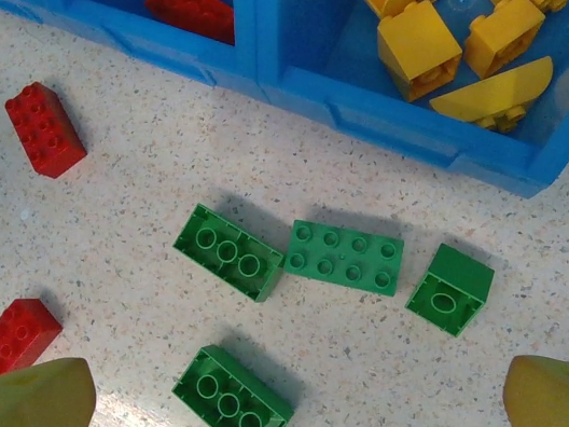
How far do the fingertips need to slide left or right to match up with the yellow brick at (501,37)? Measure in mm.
Right: 110 mm
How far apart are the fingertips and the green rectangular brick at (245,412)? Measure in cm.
~16.1 cm
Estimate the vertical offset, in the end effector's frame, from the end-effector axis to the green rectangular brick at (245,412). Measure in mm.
Down: 127 mm
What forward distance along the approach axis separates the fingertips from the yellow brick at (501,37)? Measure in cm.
~17.6 cm
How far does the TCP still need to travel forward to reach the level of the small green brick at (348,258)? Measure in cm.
~13.5 cm
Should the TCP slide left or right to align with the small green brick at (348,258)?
Right
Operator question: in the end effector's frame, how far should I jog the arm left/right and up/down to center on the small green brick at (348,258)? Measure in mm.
Right: 30 mm, then down: 51 mm
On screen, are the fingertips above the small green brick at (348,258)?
No
